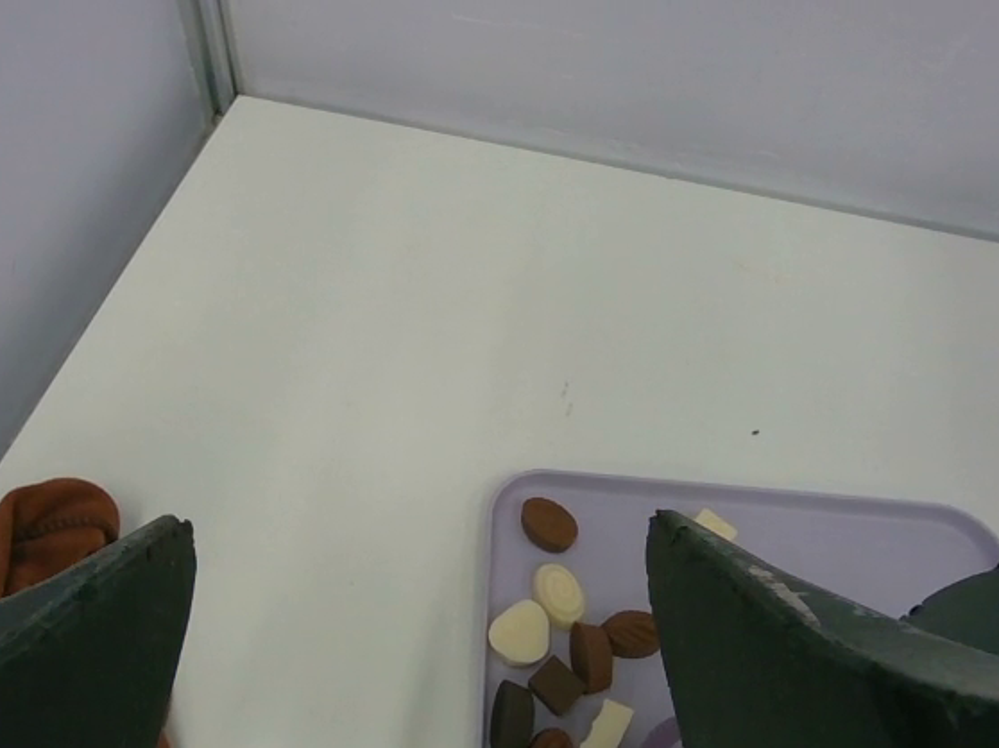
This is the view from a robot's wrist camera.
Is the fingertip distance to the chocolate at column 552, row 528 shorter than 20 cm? No
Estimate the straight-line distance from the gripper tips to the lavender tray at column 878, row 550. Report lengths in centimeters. Distance is 41.4 cm.
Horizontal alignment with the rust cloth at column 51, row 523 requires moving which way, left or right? From what I can see, left.
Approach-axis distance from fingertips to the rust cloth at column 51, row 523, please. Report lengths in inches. Around 5.4 in forward.
